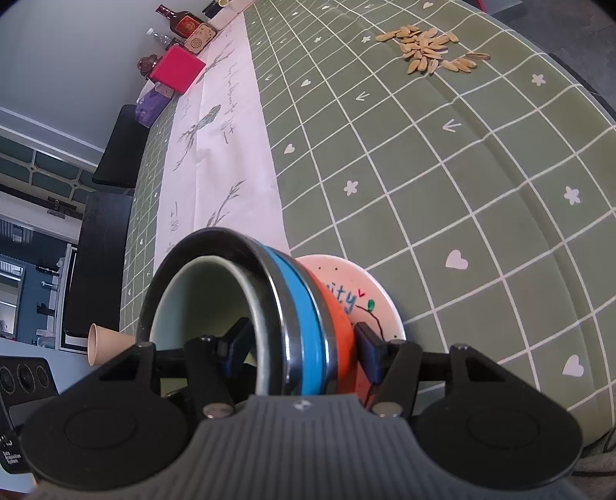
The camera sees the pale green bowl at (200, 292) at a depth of 0.14 m.
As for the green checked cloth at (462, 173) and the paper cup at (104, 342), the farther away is the paper cup.
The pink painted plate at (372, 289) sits 0.17 m from the camera.
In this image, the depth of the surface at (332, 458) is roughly 0.04 m.
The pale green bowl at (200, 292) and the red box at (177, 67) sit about 0.80 m from each other.
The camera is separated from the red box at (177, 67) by 0.62 m.
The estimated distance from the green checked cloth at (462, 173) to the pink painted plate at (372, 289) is 0.11 m.
